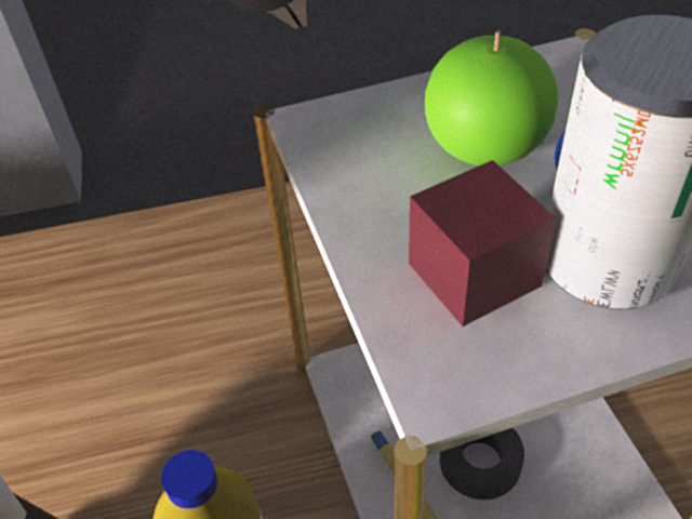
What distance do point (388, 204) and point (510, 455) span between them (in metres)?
0.27

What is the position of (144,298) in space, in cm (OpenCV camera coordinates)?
(-19.9, 3.9, 76.2)

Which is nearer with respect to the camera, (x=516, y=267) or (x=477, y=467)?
(x=516, y=267)

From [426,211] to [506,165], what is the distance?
10.9cm

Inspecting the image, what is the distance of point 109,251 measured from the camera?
807mm

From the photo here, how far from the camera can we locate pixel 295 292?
0.61 meters

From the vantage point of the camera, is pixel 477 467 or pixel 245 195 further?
pixel 245 195

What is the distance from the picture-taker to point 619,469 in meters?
0.61

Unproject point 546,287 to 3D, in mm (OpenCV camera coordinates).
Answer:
(99, 14, 382)

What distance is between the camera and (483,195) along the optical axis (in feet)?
1.18

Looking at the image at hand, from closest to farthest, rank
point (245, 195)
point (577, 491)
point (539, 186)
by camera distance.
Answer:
point (539, 186)
point (577, 491)
point (245, 195)

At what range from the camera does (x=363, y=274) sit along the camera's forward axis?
39.4 centimetres

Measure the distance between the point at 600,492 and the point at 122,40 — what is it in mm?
2263

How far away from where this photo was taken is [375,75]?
228.0 cm

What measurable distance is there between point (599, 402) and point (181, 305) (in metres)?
0.40

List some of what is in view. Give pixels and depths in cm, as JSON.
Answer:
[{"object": "can", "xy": [626, 167], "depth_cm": 30.5}, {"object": "cube", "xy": [479, 241], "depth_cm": 34.0}]

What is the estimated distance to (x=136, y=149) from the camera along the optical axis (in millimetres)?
2104

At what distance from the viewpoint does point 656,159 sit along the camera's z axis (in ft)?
0.98
